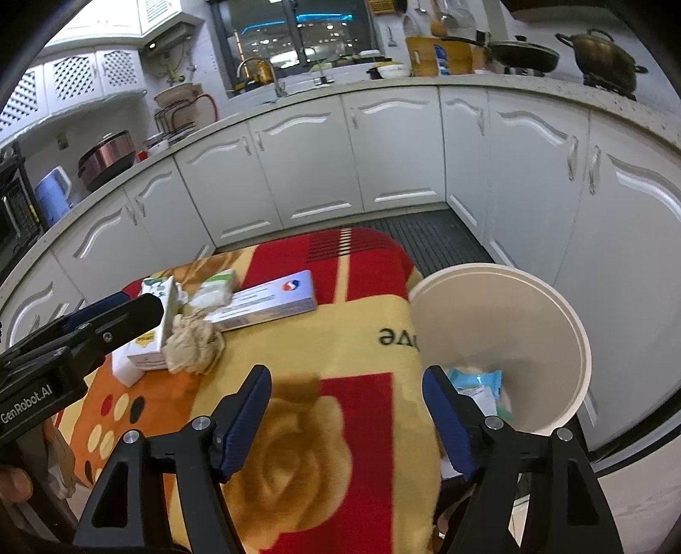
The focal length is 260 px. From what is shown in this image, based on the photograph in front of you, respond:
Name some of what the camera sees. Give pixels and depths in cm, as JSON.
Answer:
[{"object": "cream waste bin", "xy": [553, 341], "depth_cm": 29.3}]

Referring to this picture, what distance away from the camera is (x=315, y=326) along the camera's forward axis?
24.3 centimetres

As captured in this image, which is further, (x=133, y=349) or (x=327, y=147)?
(x=327, y=147)

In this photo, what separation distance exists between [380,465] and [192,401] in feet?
0.59

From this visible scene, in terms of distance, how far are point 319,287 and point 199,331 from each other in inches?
5.21

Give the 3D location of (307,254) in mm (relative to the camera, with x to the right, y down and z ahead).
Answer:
(-46, -63, 335)

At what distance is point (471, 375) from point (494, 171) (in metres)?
0.71

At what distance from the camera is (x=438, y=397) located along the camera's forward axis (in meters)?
0.10

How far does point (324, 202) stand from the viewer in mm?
1329

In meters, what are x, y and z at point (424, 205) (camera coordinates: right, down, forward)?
(0.459, -0.544, 1.343)

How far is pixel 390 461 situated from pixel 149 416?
239 mm

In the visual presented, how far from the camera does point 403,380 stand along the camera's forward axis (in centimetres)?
19.0

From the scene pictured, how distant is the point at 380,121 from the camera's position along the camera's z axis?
101.6 cm

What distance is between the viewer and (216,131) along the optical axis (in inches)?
38.60

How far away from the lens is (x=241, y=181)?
1199 mm

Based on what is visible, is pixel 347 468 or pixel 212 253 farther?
pixel 212 253

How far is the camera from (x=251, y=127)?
998 mm

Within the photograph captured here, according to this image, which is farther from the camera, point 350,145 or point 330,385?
point 350,145
